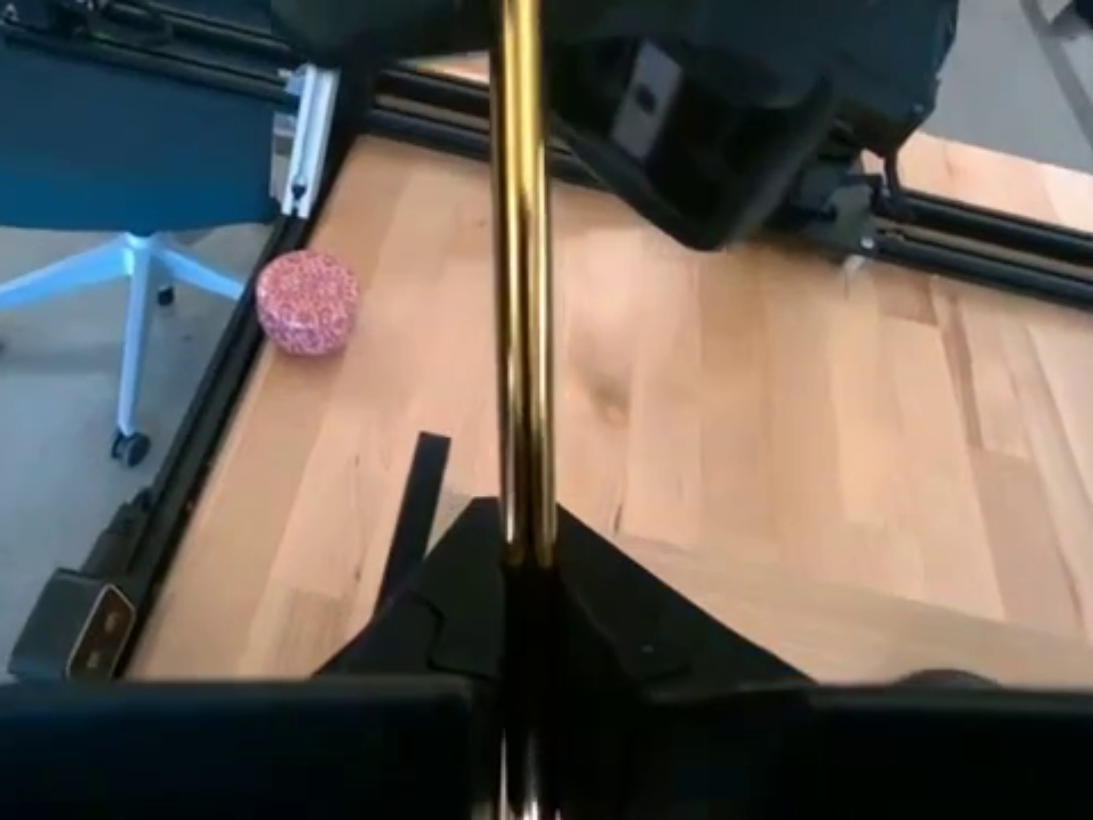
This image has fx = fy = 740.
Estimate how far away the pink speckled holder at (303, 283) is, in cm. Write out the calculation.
Real size ~ 6.6 cm
Opposite edges: (306, 251), (306, 354)
Size in pixels = 354 - 251 = 103 px
Distance = focal length * real size / size in pixels = 740 * 6.6 / 103 = 47.4 cm
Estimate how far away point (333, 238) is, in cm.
52.9
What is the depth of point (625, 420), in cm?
47.7
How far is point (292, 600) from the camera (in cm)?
38.7
